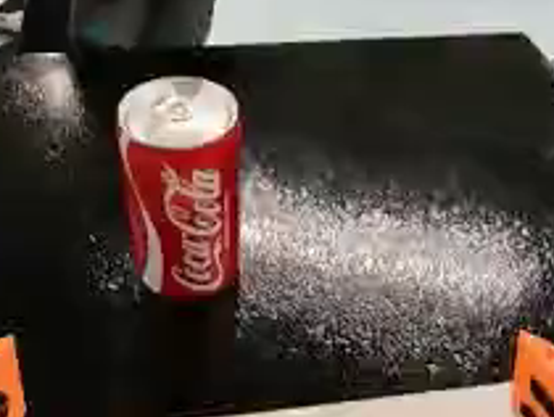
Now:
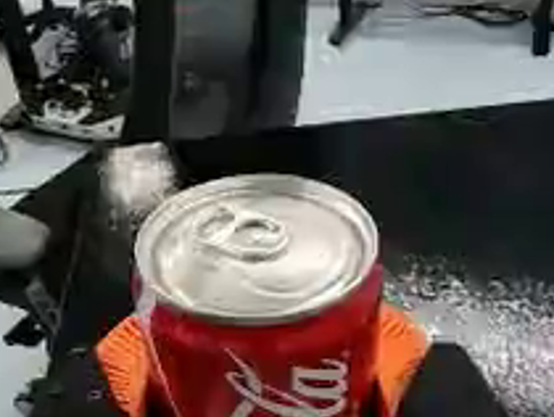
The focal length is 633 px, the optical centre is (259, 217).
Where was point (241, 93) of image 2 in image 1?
[148, 4]
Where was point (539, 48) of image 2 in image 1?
out of view
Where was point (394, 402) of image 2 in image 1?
moved
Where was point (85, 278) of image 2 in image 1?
out of view
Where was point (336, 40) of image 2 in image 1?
out of view
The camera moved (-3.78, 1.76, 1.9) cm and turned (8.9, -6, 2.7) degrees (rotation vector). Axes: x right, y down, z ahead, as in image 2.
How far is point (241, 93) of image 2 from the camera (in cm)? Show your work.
Same point in image 1: (148, 4)
Lens distortion: small
Corrected for the turn = (148, 4) rotated by (-8.9, 6, -2.7) degrees = (211, 114)
Shift in x = 211 - 241 = -30 px
Pixels from centre = 211 - 259 = -48 px
Depth = (focal length × move right - pixels from centre × move ahead) / shift = (633 × (-3.78) - (-48) × 1.9) / (-30) = (-2392.74 - (-91.2)) / (-30) = -2301.54 / (-30) = 76.7 cm
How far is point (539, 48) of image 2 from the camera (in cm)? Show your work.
Same point in image 1: out of view, so can't triangulate
Estimated depth ≈ 266.7 cm
